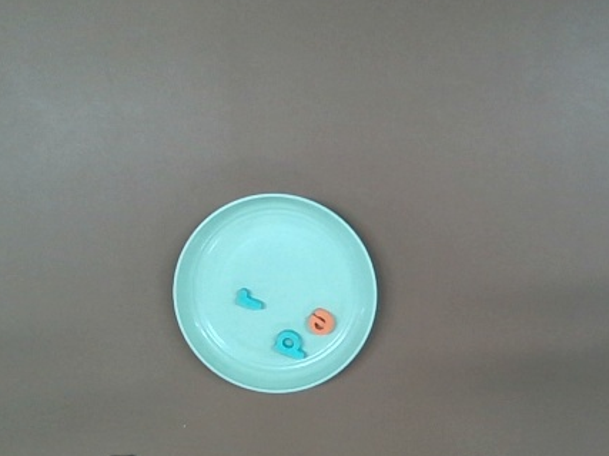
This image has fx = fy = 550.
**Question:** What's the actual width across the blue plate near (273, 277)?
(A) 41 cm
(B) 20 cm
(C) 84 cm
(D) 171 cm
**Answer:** (B) 20 cm

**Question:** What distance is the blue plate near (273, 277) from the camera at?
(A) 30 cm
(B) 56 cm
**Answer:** (B) 56 cm

